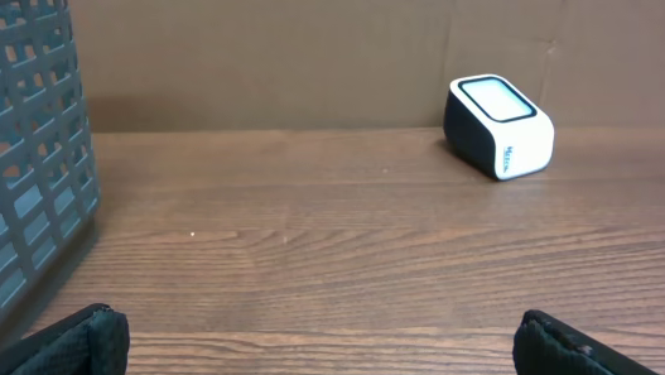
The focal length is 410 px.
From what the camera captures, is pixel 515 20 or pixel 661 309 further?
pixel 515 20

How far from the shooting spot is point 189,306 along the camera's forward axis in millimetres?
320

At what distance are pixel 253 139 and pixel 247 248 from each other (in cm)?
24.7

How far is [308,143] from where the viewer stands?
577mm

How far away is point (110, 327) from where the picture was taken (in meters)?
0.090

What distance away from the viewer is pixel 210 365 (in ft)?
0.902

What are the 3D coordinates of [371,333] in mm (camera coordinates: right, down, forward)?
(28, 106, 299)

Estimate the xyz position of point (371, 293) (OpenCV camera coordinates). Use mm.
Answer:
(31, 85, 334)

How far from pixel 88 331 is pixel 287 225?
33.2cm

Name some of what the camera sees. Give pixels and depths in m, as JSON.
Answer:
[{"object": "scanner", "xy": [501, 125], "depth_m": 0.468}]

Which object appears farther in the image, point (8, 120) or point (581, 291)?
point (581, 291)

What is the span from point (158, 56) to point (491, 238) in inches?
20.02

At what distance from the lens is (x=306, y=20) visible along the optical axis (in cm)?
55.8

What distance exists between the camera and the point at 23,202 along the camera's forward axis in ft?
0.914

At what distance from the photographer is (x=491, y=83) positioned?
1.710 ft

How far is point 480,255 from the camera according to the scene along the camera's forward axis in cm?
37.4

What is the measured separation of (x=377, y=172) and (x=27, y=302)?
368mm

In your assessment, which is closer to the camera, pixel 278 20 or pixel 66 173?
pixel 66 173
